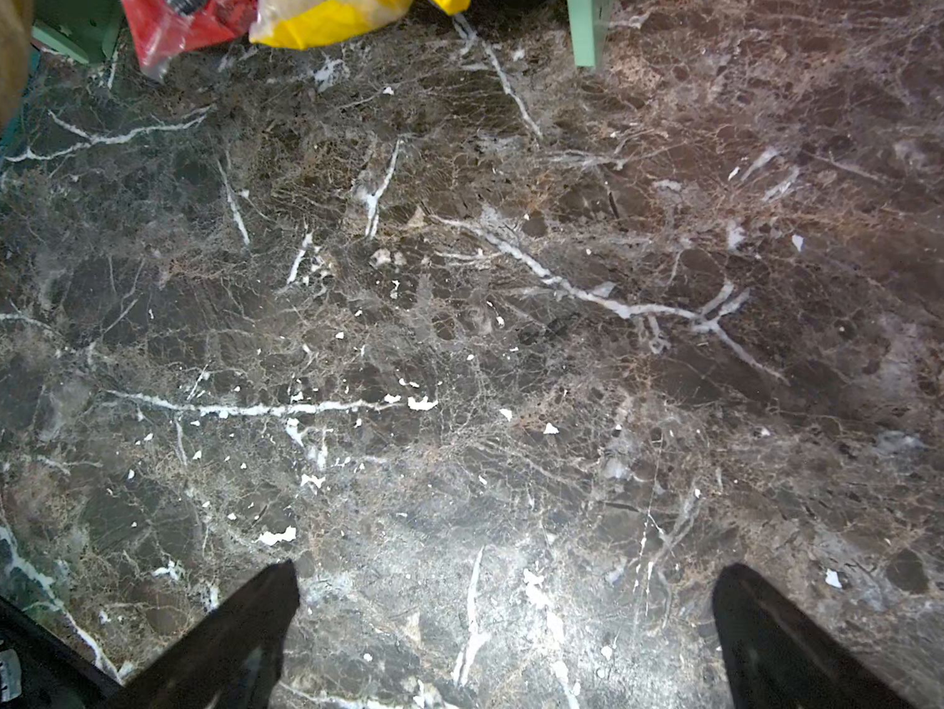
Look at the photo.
The yellow-wrapped pack at x=326, y=0: left or right of the hand?
A. right B. left
B
How far left or right of the fingertips is the red pack at x=189, y=0?
A. left by 12 cm B. right by 12 cm
A
depth from camera for the red pack at x=189, y=0
A. 16 cm B. 34 cm
A
Given the wrist camera frame, should the end effector be moved up or down to point directly at the yellow-wrapped pack at x=326, y=0?
A. up B. down
A
How much reach is still needed along the approach axis to get level with the yellow-wrapped pack at x=326, y=0?
A. 12 cm B. 18 cm C. 27 cm D. 7 cm
A
